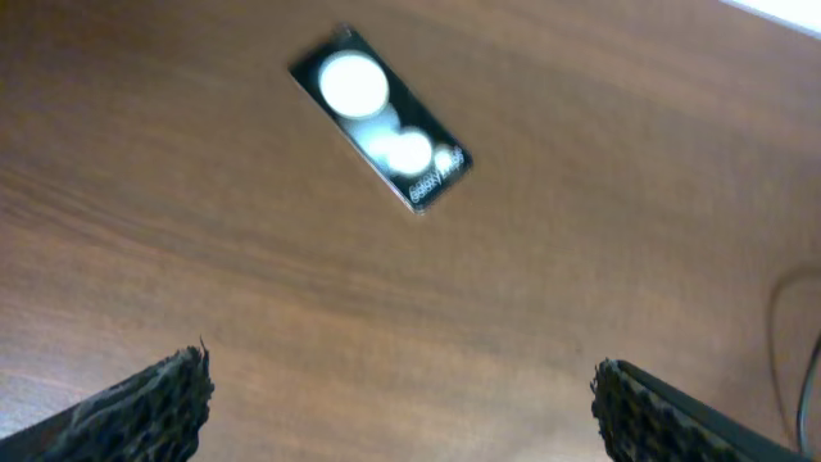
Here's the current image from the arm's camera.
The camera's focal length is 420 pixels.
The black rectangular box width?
Approximately 7.1 centimetres
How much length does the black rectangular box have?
Approximately 16.7 centimetres
